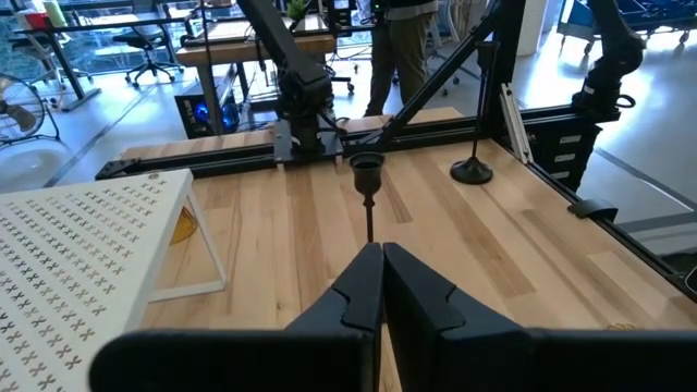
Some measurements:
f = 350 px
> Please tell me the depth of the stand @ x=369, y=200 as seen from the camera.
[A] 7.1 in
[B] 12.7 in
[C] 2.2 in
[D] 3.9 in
B
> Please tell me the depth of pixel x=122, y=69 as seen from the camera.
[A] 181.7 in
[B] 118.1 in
A
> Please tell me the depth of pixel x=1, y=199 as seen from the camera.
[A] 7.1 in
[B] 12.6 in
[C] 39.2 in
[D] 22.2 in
B
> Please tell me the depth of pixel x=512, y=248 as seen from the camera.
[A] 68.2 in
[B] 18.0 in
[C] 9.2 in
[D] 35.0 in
B
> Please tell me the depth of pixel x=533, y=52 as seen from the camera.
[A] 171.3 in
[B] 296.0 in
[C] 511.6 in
A
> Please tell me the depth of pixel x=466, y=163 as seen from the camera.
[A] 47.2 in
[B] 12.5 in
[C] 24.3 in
C
